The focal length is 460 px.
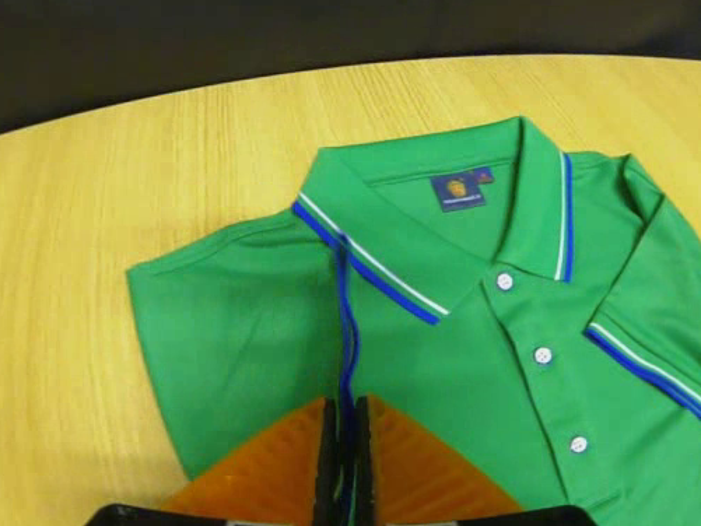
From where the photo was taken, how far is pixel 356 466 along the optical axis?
0.374 ft

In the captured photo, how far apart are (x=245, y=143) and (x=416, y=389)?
196mm

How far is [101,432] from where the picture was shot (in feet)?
0.554

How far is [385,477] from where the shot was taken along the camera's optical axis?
10.5 cm

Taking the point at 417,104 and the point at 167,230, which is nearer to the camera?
the point at 167,230

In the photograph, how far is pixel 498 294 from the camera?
0.679ft

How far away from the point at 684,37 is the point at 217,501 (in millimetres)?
563

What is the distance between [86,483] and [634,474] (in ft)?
0.804

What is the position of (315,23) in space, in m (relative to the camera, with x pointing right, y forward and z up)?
(-0.026, 0.272, 0.190)

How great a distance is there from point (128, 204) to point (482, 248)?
0.204 meters

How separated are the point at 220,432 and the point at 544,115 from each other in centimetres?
31.1

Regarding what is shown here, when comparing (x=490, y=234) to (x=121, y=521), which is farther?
(x=490, y=234)

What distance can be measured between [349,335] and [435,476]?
99 millimetres

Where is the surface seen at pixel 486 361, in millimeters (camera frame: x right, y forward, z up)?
(61, 192, -52)

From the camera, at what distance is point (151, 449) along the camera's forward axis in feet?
0.549

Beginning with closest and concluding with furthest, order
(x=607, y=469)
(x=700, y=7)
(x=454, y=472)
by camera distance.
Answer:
1. (x=454, y=472)
2. (x=607, y=469)
3. (x=700, y=7)

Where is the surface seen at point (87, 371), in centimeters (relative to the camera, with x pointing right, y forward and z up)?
(-12.7, 18.5, -6.2)

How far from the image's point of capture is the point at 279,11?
0.256 meters

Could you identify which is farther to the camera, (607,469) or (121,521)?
(607,469)

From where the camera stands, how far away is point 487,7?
11.15 inches

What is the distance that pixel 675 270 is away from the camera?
205 mm

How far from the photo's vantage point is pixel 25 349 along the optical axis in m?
0.188

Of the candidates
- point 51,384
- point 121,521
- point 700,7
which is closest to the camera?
point 121,521
